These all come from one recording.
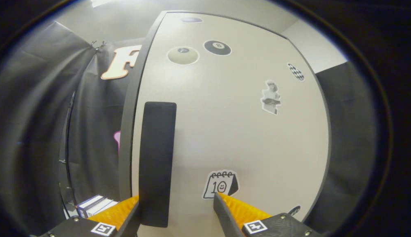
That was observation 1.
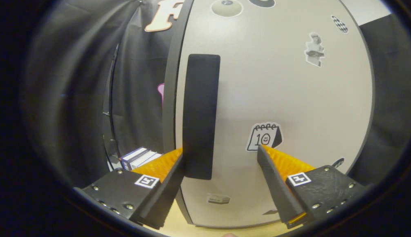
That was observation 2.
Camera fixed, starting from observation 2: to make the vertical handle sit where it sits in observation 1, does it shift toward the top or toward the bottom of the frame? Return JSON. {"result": "toward the bottom"}
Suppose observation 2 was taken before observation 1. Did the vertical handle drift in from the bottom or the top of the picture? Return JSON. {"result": "the top"}
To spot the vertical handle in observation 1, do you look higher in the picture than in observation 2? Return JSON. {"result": "no"}
